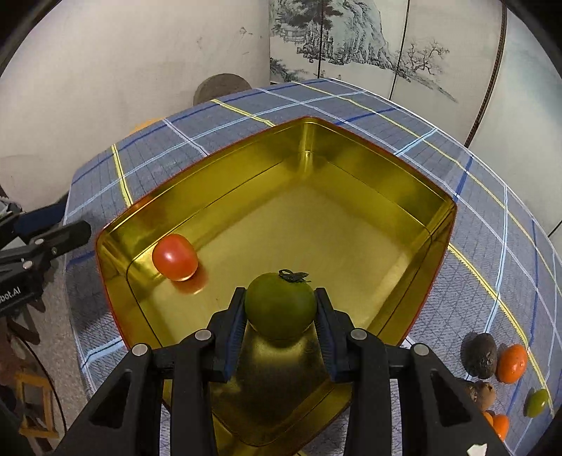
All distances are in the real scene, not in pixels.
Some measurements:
The vector from the point at (327, 207) to the point at (336, 75) has a length of 122 cm.
Between the point at (300, 376) and the point at (336, 75), the one lying at greater depth is the point at (336, 75).
Of the two, the point at (231, 307) and the point at (175, 161), the one nearest the camera is the point at (231, 307).
Along the camera's viewing axis, the point at (216, 288) is 15 cm out.
Looking through the camera, the point at (403, 316) is about 11 cm away.
In camera coordinates, the point at (327, 207) has a depth of 19 cm.
Taking depth into account, the point at (300, 376) and the point at (231, 307) are 7 cm apart.
